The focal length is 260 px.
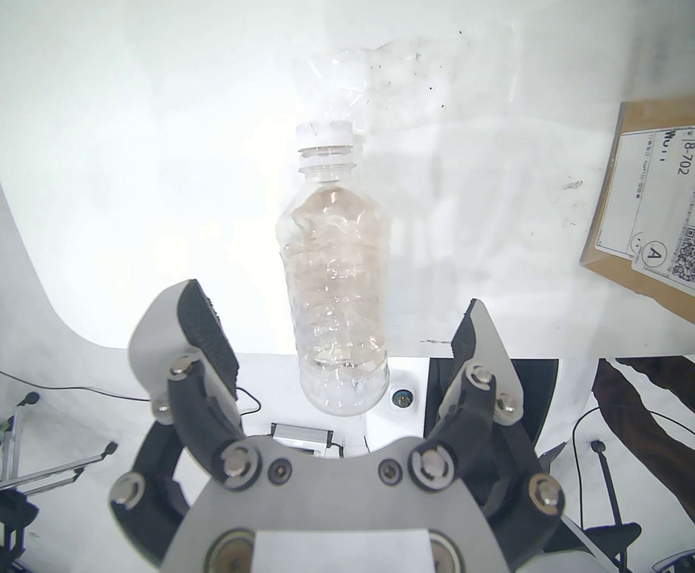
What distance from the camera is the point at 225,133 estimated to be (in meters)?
0.164

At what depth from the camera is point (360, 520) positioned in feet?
0.166

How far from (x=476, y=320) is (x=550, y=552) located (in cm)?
59.4

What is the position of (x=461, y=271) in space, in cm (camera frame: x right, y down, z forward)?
(9.6, -1.3, 19.8)

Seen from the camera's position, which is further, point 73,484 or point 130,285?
point 73,484

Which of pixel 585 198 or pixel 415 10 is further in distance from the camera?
pixel 585 198

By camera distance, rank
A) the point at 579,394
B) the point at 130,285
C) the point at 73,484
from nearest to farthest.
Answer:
the point at 130,285
the point at 579,394
the point at 73,484

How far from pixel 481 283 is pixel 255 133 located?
0.642 ft

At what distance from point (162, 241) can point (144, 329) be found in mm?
138

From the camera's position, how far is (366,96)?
152mm

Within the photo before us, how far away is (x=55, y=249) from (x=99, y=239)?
0.050m

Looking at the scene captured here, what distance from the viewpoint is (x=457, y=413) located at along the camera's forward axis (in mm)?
74

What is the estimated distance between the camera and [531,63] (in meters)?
0.138

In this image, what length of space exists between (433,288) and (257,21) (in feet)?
0.679

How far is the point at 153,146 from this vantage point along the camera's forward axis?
169mm

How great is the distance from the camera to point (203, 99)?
0.511ft

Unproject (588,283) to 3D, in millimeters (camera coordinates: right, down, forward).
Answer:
(201, -4, 196)

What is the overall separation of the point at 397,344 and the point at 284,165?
6.68 inches

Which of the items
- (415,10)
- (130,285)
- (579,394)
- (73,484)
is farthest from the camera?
(73,484)

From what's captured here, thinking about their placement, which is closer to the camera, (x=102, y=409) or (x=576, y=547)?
(x=576, y=547)

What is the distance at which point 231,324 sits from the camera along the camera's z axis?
229mm

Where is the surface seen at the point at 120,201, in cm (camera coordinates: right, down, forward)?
(-16.3, -6.6, 18.6)

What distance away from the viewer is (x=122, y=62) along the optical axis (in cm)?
14.7
